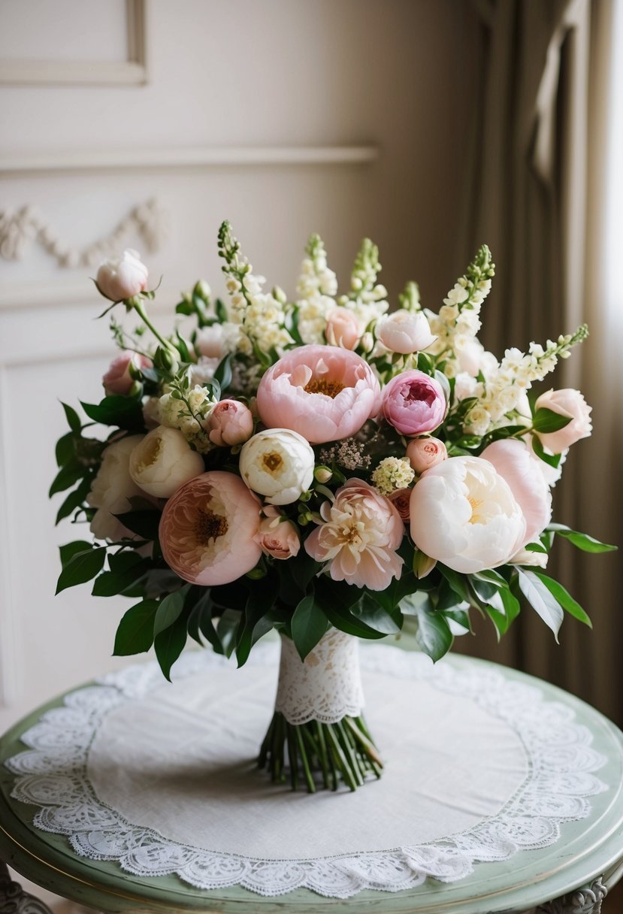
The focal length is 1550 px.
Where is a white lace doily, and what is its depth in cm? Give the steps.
Position in the image: (322, 841)
Opposite edges: (16, 782), (596, 777)
Size in pixels = √((596 − 16)² + (782 − 777)²) = 580 px
Physical size ≈ 48.3 cm
Depth = focal length × physical size / size in pixels = 1550 × 48.3 / 580 = 129.1 cm
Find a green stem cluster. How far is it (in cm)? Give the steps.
Position in the image: (320, 753)
Opposite edges: (259, 750), (380, 758)
Size in pixels = √((380 − 259)² + (758 − 750)²) = 121 px
Physical size ≈ 10.1 cm
Depth = focal length × physical size / size in pixels = 1550 × 10.1 / 121 = 129.4 cm
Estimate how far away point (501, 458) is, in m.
1.181
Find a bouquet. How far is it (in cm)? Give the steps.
Position in the image: (315, 482)
Opposite edges: (55, 482), (553, 482)
Size in pixels = 553 − 55 = 498 px
Physical size ≈ 38.1 cm
Depth = focal length × physical size / size in pixels = 1550 × 38.1 / 498 = 118.6 cm
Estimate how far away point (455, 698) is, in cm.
145.1
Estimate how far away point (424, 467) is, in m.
1.151
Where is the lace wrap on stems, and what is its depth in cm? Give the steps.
Position in the image: (321, 681)
Opposite edges: (286, 719), (357, 638)
Size in pixels = √((357 − 286)² + (719 − 638)²) = 108 px
Physical size ≈ 8.9 cm
Depth = focal length × physical size / size in pixels = 1550 × 8.9 / 108 = 127.7 cm
